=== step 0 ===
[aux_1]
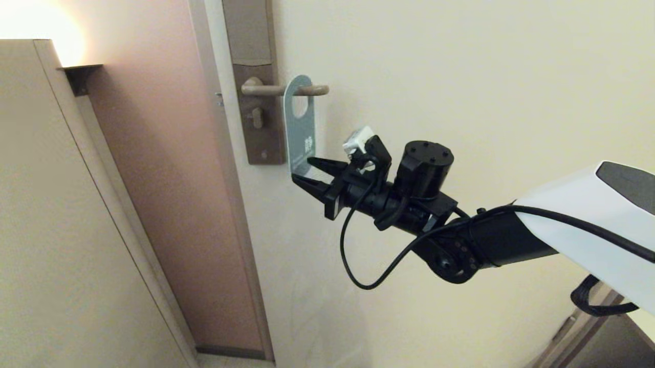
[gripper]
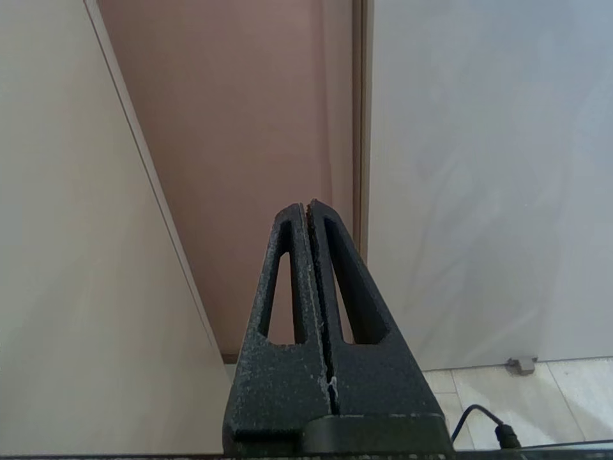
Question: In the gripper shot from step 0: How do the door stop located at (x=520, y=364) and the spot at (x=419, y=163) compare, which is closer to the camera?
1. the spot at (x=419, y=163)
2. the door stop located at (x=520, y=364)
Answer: 1

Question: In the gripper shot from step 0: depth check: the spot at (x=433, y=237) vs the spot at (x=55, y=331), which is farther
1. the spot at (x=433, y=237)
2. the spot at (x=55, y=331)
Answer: 1

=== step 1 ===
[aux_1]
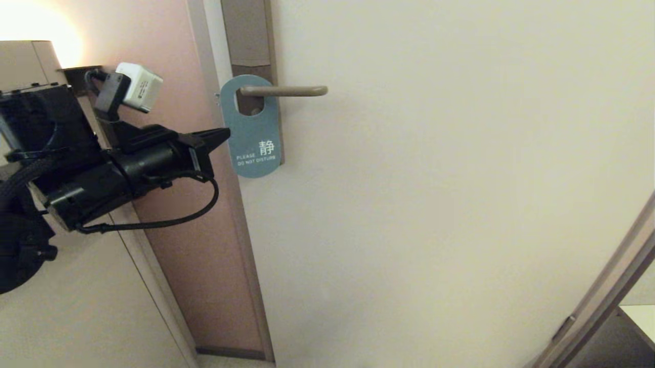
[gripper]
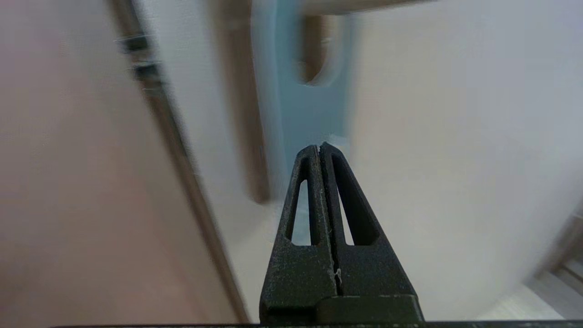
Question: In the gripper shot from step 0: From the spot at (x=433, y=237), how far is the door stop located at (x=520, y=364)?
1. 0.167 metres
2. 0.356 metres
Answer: 2

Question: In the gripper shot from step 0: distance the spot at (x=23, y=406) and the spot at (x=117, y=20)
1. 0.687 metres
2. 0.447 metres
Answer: 2

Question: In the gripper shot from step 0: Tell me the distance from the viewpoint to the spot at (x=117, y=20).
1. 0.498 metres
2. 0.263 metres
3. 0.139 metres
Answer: 1

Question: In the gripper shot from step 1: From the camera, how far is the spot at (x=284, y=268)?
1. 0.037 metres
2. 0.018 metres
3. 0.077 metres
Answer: 3

